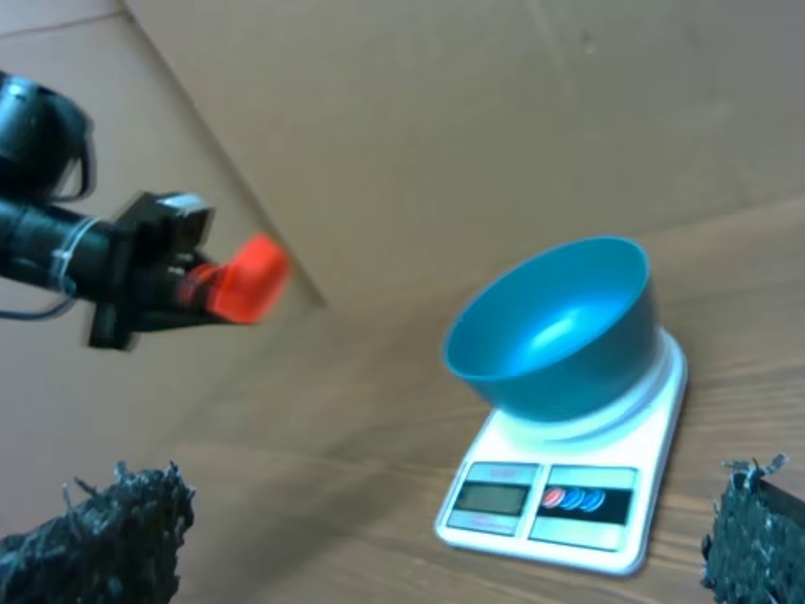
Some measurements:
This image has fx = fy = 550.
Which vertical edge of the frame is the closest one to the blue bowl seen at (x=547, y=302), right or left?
Right
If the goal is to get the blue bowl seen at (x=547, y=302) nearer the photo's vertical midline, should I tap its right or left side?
Right
